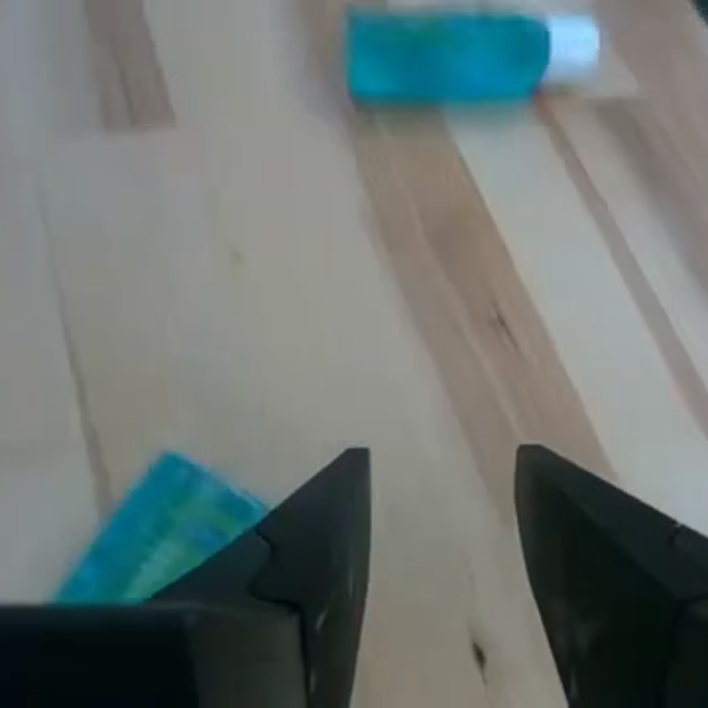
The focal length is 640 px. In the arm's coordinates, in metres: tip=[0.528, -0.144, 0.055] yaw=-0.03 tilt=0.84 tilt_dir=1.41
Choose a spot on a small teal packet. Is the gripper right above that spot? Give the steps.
Small teal packet: at (158, 530)
Spot straight below the gripper: (399, 543)
Offset right in the picture ≈ -0.057 m
Offset up in the picture ≈ -0.002 m
Picture right, in the arm's axes = (cos(yaw), sin(yaw)) = (cos(-0.03), sin(-0.03)) = (1.000, -0.030)
Picture up, in the arm's axes = (-sin(yaw), cos(yaw)) = (0.030, 1.000)
Move = offset right × picture right + offset up × picture up = -0.057 × (1.000, -0.030) + (-0.002) × (0.030, 1.000) = (-0.057, 0.000) m
Goal = tip + move = (0.528, -0.144) + (-0.057, 0.000) = (0.471, -0.144) m
Length of the move = √((-0.057)² + 0.000²) = 0.057 m
Lined up (within 0.02 m)? 0.057 ≥ 0.02, so no
